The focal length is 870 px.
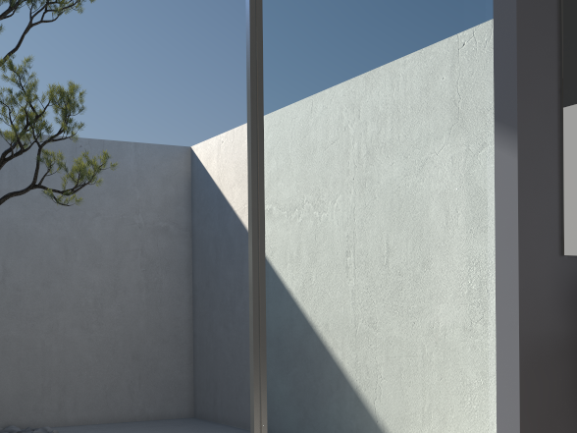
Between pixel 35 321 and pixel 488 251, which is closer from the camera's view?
pixel 488 251

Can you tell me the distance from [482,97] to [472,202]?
345mm

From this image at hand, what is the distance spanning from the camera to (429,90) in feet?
9.33

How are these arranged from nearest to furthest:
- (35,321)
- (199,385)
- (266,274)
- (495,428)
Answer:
(266,274) → (495,428) → (35,321) → (199,385)

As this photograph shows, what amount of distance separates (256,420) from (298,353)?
0.24 meters

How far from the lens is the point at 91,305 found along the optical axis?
26.9 feet

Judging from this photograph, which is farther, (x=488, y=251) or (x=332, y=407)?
(x=488, y=251)

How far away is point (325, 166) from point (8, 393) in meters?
5.99

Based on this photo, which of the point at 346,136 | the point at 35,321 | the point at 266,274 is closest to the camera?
the point at 266,274

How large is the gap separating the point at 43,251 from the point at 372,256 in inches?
233

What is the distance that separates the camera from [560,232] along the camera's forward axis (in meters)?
2.92

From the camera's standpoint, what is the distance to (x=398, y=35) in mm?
2801

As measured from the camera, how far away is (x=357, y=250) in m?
2.64

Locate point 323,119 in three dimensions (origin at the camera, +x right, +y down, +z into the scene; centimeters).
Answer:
(10, -28, 262)

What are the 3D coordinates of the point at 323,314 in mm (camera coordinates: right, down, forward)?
(103, 288, 2556)

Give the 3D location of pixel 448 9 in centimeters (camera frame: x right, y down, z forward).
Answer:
(50, -65, 292)

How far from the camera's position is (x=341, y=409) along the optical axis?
2.55 metres

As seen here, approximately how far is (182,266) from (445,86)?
6119mm

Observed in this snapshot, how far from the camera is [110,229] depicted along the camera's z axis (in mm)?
8370

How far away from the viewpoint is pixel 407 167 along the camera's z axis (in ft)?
9.09

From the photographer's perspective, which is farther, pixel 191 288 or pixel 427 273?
pixel 191 288

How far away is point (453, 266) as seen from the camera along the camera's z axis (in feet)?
9.29

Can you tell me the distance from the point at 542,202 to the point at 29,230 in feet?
19.7
